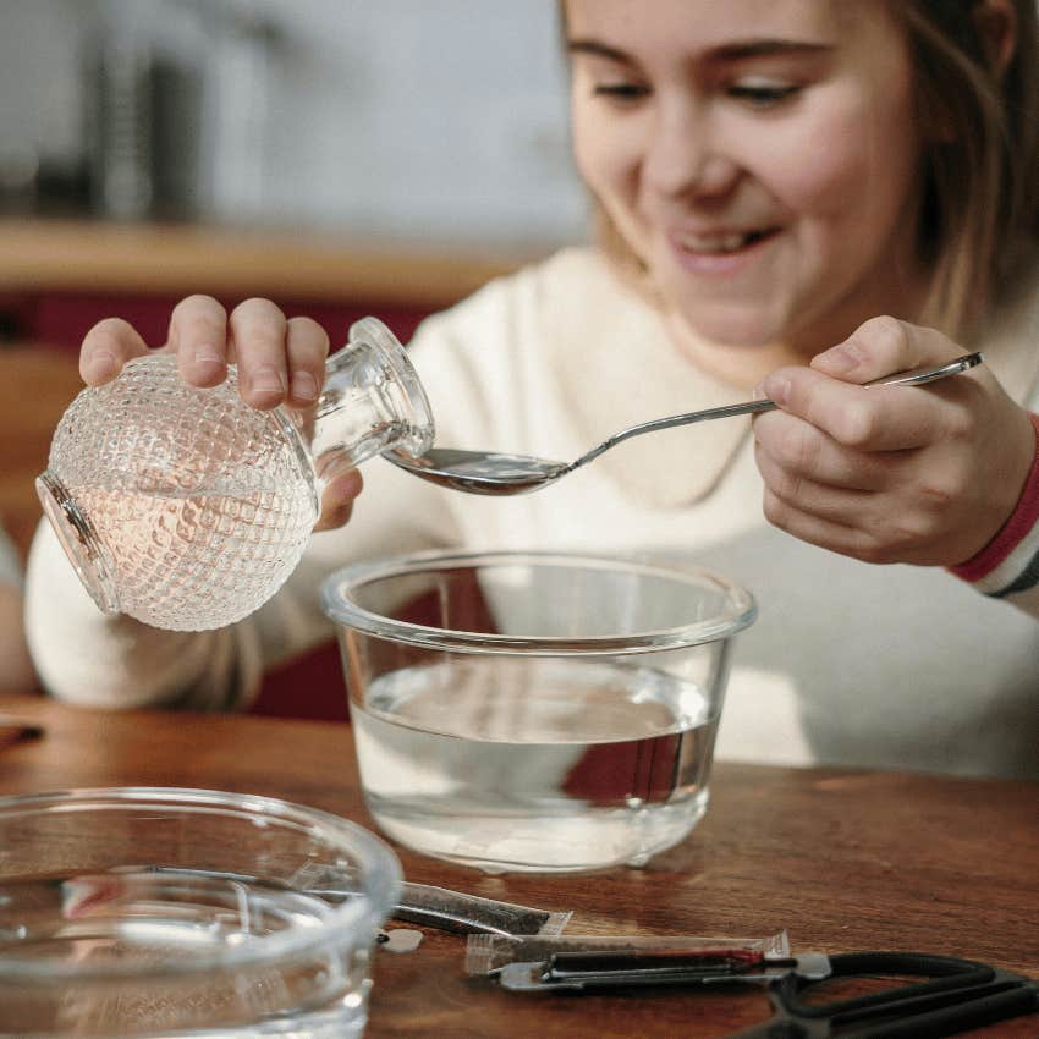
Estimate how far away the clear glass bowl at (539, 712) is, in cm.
65.8
